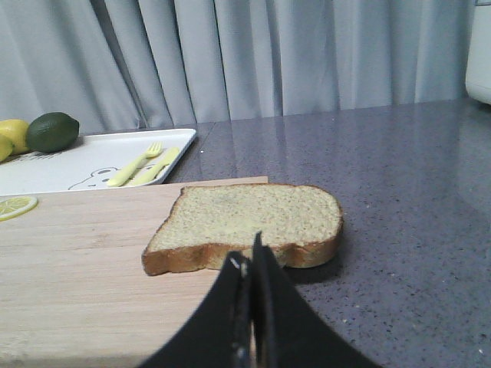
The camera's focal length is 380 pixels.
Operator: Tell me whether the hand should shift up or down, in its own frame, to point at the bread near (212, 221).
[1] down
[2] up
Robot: 1
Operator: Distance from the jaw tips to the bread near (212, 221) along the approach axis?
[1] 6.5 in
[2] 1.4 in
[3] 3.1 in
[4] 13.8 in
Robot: 1
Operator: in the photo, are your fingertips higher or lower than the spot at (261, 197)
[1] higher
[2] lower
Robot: 2
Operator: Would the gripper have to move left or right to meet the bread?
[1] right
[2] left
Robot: 2
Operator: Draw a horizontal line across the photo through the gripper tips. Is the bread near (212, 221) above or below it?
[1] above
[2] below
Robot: 1
